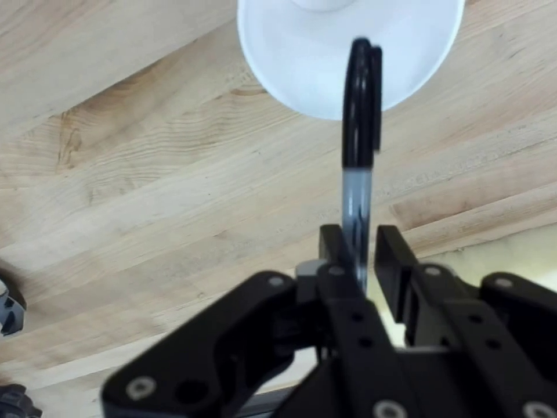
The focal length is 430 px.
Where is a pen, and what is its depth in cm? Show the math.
Location: (357, 116)
Edges: (342, 163), (373, 164)
Apparent size = √((373 - 342)² + (164 - 163)²) = 31 px
Real size ≈ 1.1 cm
Depth = focal length × real size / apparent size = 430 × 1.1 / 31 = 15.3 cm
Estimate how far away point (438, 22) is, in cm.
19.0
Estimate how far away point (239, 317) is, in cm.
10.3
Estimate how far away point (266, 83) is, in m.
0.186
